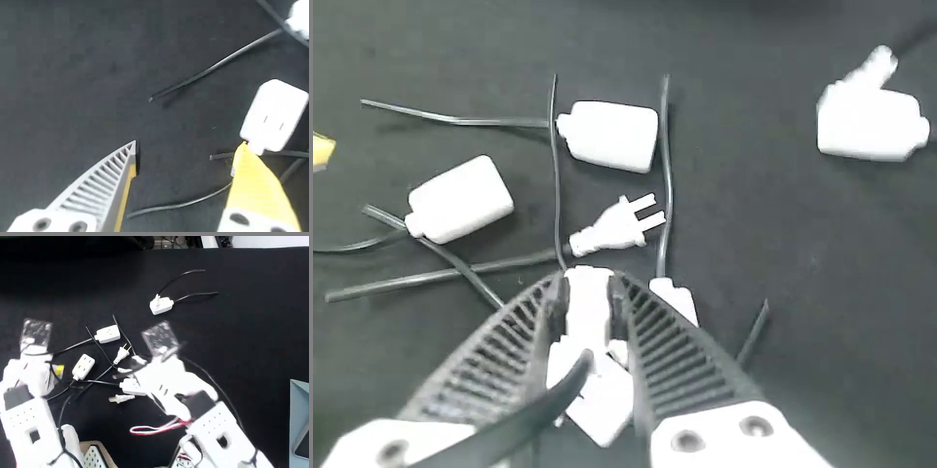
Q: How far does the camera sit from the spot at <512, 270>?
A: 24.4 cm.
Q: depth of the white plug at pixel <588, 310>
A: 11.9 cm.
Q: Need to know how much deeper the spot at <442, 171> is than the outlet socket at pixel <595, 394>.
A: 7.6 cm.
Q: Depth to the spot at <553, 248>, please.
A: 24.7 cm.
